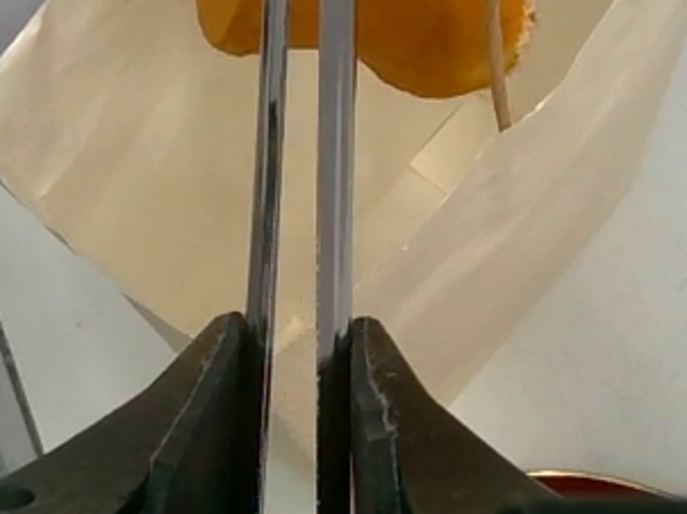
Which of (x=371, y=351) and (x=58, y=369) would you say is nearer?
(x=371, y=351)

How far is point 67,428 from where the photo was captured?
0.54 metres

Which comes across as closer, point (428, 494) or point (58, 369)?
point (428, 494)

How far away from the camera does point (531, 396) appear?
0.51 metres

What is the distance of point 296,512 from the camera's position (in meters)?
0.50

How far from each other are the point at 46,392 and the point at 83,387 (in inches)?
0.93

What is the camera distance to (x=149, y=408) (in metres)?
0.10

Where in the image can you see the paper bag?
(176, 133)

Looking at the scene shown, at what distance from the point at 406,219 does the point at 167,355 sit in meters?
0.17

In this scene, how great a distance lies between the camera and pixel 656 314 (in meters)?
0.52

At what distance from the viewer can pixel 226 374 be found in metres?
0.12

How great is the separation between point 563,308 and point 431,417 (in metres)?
0.44

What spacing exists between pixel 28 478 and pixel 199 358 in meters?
0.04

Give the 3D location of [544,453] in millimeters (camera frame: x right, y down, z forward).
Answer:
(111, 108, 495)

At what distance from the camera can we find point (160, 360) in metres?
0.55

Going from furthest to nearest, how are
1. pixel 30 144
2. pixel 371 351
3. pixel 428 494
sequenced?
pixel 30 144 > pixel 371 351 > pixel 428 494

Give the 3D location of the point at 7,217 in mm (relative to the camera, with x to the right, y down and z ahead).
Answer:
(-231, -28, 609)

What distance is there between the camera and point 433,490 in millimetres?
79
